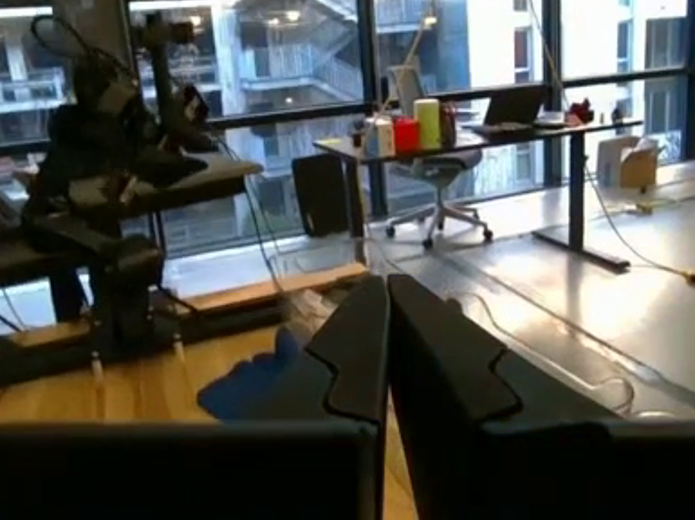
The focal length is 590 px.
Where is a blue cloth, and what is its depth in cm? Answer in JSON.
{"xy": [237, 392], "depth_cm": 68.9}
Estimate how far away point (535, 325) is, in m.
2.675
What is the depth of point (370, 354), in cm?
7.2
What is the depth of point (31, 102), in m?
3.373
